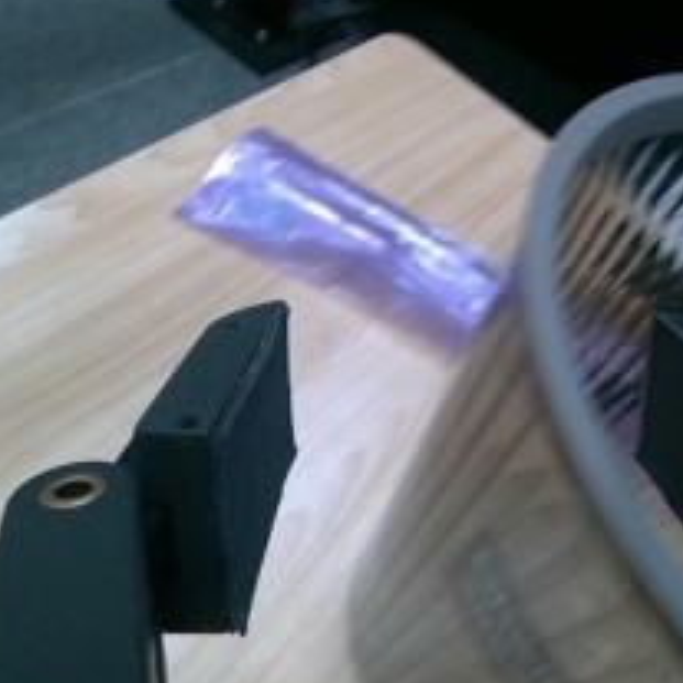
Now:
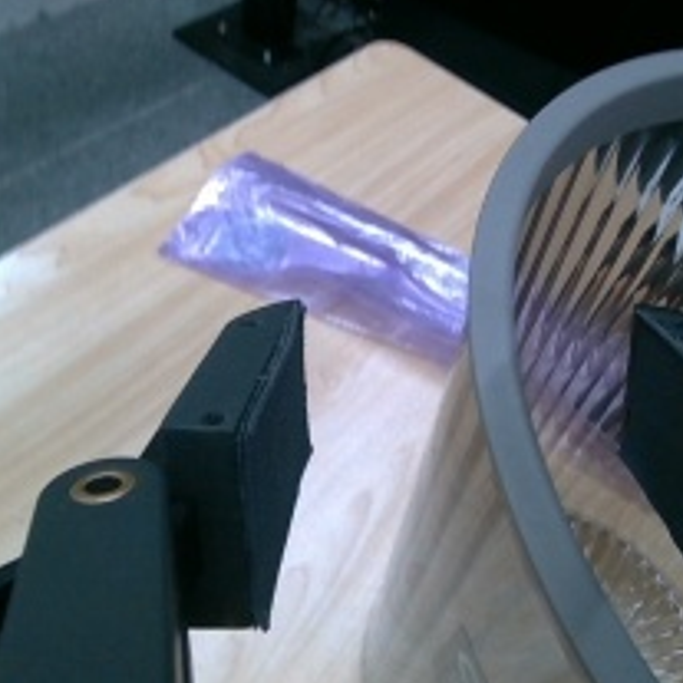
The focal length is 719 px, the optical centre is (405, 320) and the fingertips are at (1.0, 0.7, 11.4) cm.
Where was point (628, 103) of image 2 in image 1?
[642, 116]
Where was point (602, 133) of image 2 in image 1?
[617, 141]
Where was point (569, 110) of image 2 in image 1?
[595, 119]
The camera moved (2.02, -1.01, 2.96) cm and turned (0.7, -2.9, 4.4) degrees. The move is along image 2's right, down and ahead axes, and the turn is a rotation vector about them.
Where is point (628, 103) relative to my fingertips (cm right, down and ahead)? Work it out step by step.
In image 1: (642, 116)
Lens distortion: small
Without the rotation = (642, 116) rotated by (-0.7, 2.9, -4.4) degrees = (666, 103)
Parallax in x = 666 − 628 = 38 px
Pixels from centre = 666 − 405 = 261 px
Depth = (focal length × move right − pixels from centre × move ahead) ÷ parallax = (719 × 2.02 − 261 × 2.96) ÷ 38 = (1452.38 − 772.56) ÷ 38 = 679.82 ÷ 38 = 17.9 cm
Right of the camera = (x − centre x) × depth ÷ focal length = (628 − 405) × 17.9 ÷ 719 = 5.6 cm
Down from the camera = (y − centre y) × depth ÷ focal length = (103 − 320) × 17.9 ÷ 719 = -5.4 cm
From the fingertips = (right, down, depth) − fingertips = (5.6, -5.4, 17.9) − (1.0, 0.7, 11.4) = (4.6, -6.1, 6.5) cm
Between the fingers? no
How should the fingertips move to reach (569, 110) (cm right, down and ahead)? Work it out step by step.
In image 1: (595, 119)
Lens distortion: small
Without the rotation = (595, 119) rotated by (-0.7, 2.9, -4.4) degrees = (618, 110)
Parallax in x = 618 − 569 = 49 px
Pixels from centre = 618 − 405 = 213 px
Depth = (focal length × move right − pixels from centre × move ahead) ÷ parallax = (719 × 2.02 − 213 × 2.96) ÷ 49 = (1452.38 − 630.48) ÷ 49 = 821.9 ÷ 49 = 16.8 cm
Right of the camera = (x − centre x) × depth ÷ focal length = (569 − 405) × 16.8 ÷ 719 = 3.8 cm
Down from the camera = (y − centre y) × depth ÷ focal length = (110 − 320) × 16.8 ÷ 719 = -4.9 cm
From the fingertips = (right, down, depth) − fingertips = (3.8, -4.9, 16.8) − (1.0, 0.7, 11.4) = (2.8, -5.6, 5.4) cm
Between the fingers? no
